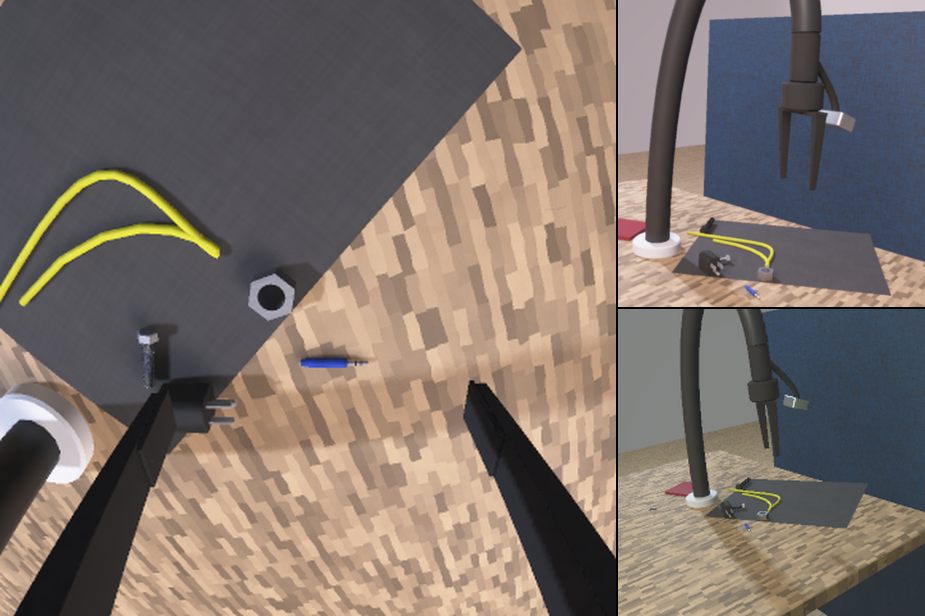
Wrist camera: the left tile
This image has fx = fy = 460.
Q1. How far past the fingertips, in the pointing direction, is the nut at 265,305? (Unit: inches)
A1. 6.4 in

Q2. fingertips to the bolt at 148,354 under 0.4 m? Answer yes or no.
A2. yes

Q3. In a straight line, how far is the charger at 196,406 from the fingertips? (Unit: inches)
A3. 7.4 in

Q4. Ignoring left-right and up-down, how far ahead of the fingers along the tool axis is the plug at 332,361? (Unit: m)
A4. 0.162 m

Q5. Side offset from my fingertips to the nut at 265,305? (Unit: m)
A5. 0.030 m left

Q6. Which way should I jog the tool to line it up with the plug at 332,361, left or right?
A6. right

